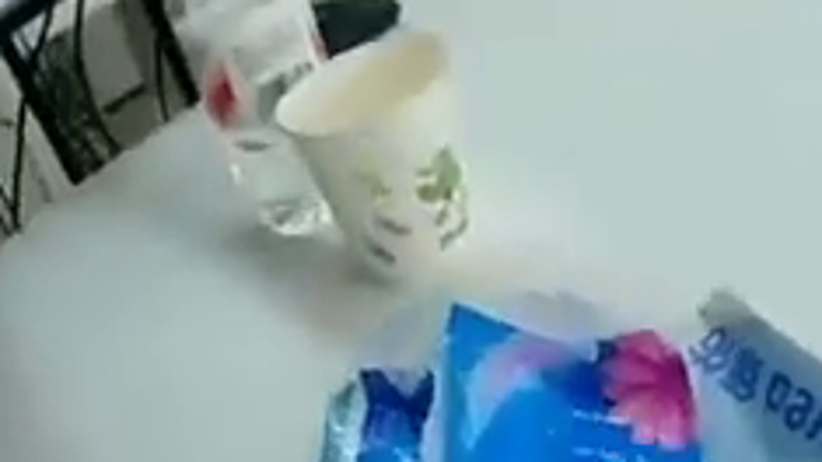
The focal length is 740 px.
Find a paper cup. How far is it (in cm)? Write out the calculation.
Location: (400, 148)
Opposite edges: (328, 196), (458, 120)
Size in the image = √((458 - 328)² + (196 - 120)²) = 151 px
Physical size ≈ 5.5 cm
Distance from the camera = focal length · physical size / size in the image = 740 · 5.5 / 151 = 27.0 cm
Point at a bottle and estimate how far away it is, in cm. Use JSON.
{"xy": [239, 1], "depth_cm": 26.6}
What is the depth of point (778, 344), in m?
0.205
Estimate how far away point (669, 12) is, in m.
0.459
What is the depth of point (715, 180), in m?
0.313
